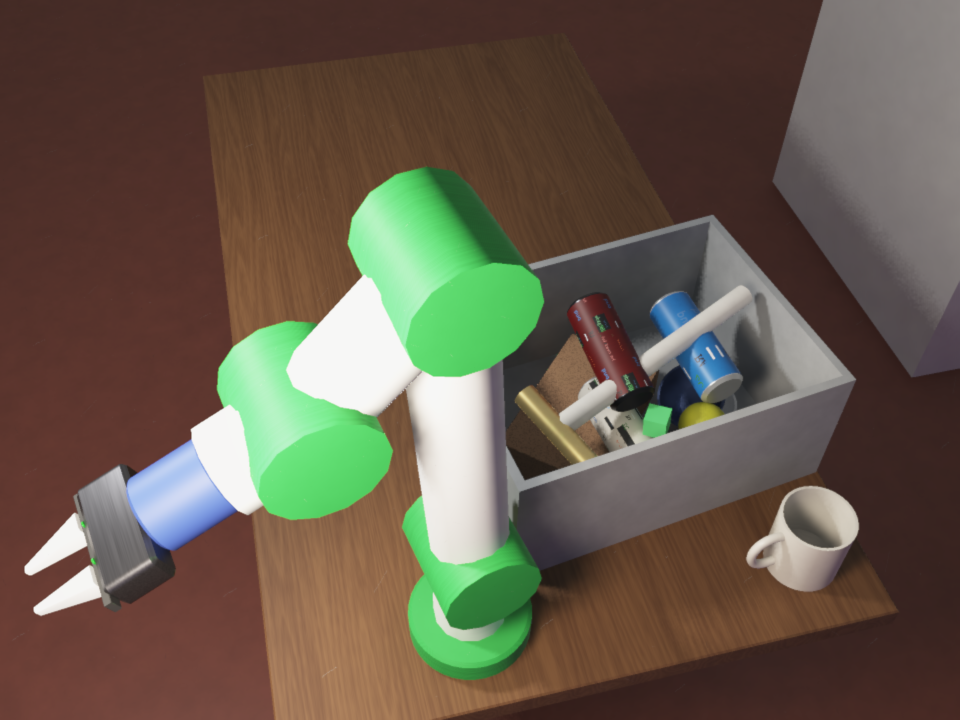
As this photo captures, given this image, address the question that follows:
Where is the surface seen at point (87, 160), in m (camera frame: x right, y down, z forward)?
(-1.097, -0.557, 2.815)

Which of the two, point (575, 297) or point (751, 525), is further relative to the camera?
point (575, 297)

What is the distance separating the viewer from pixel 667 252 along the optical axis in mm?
1284

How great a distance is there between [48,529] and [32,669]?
0.982 ft

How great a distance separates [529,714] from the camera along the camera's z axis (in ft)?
5.773

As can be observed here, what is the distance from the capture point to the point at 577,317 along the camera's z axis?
1151 millimetres

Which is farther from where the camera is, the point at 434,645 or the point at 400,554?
the point at 400,554

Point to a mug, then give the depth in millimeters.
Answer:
[813,526], 1150 millimeters

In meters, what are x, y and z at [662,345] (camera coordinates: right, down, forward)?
(0.207, -0.016, 1.142)

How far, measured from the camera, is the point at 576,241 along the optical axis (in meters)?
1.503

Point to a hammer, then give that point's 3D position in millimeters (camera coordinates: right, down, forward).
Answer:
(608, 388), at (141, 31, 1107)

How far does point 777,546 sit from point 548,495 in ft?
0.898

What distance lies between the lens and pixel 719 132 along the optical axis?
2938 mm

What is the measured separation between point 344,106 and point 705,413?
0.912 meters

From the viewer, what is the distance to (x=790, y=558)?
3.554ft

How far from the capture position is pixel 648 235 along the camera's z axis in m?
1.254

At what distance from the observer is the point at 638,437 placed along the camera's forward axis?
1.122 meters

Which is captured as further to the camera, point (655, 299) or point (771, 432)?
point (655, 299)

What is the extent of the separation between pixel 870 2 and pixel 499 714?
6.034 feet
